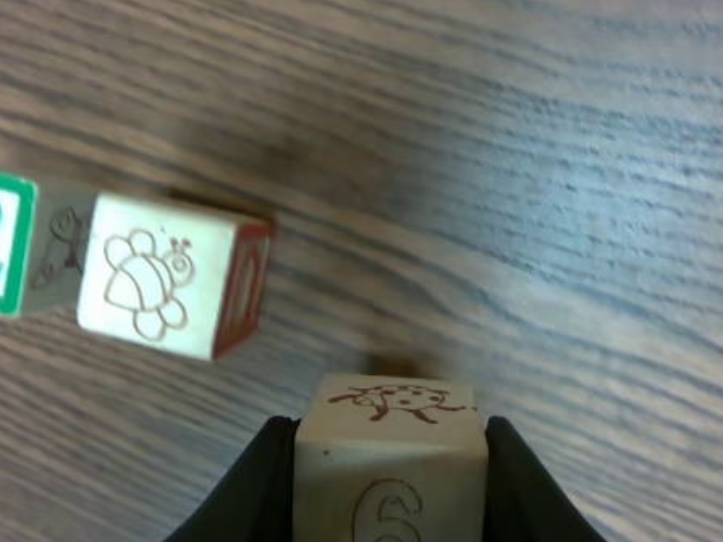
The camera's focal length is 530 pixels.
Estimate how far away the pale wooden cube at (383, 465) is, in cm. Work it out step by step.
Real size ≈ 2.9 cm
Opposite edges: (295, 465), (486, 465)
Size in the image = 486 - 295 = 191 px
Depth = focal length * real size / size in the image = 530 * 2.9 / 191 = 8.0 cm
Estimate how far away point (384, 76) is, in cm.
13.0
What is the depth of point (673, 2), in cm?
12.2
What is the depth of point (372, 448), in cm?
8.0
